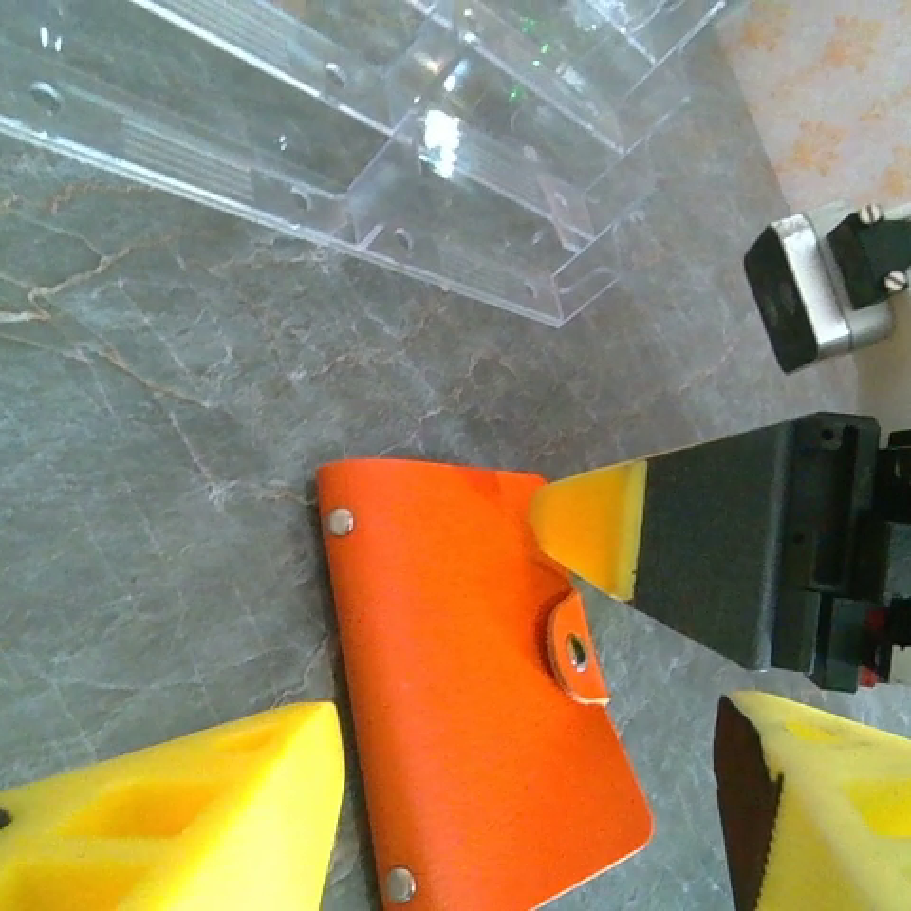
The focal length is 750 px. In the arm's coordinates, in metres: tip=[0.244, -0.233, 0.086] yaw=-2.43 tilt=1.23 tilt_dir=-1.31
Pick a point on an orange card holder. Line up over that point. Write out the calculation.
Orange card holder: pixel (503, 796)
Going straight down, the gripper lands at: (216, 792)
Gap right in the image ≈ 0.058 m
Gap up in the image ≈ 0.004 m
Image right, in the arm's axes = (cos(yaw), sin(yaw)) = (cos(-2.43), sin(-2.43)) = (-0.757, -0.653)
Image up, in the arm's axes = (-sin(yaw), cos(yaw)) = (0.653, -0.757)
Move = gap right * image right + gap up * image up = 0.058 * (-0.757, -0.653) + 0.004 * (0.653, -0.757) = (-0.041, -0.041) m
New position = tip + move = (0.244, -0.233) + (-0.041, -0.041) = (0.203, -0.274) m
Length of the move = sqrt((-0.041)^2 + (-0.041)^2) = 0.058 m
Already lined up (within 0.02 m)? 0.058 >= 0.02, so no
